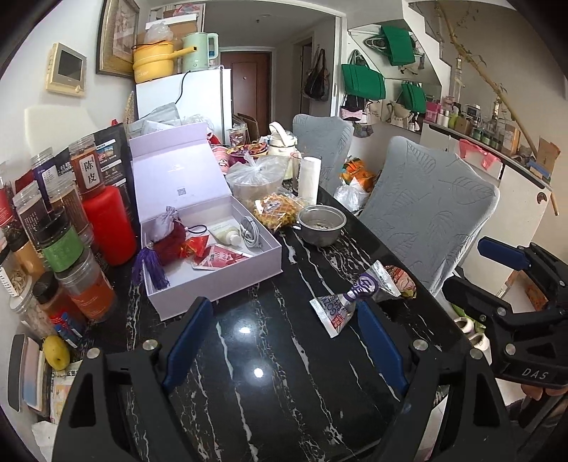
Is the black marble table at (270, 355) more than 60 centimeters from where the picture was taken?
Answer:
No
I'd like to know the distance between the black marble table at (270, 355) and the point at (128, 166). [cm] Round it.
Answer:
Around 50 centimeters
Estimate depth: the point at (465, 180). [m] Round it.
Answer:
Around 0.44 meters
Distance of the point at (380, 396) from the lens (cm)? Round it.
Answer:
Around 20 centimeters
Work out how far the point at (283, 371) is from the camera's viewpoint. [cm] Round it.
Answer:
Around 24 centimeters
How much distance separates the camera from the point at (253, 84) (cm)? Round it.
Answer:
Around 314 centimeters
